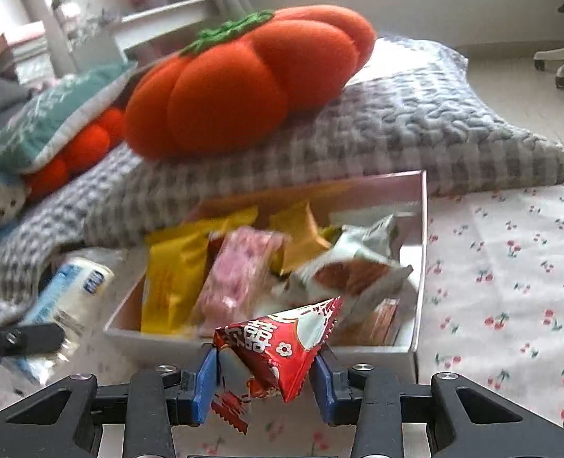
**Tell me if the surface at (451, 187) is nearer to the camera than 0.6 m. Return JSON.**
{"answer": true}

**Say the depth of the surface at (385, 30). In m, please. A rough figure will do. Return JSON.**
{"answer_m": 1.91}

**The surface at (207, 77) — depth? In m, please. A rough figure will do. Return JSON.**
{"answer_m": 0.40}

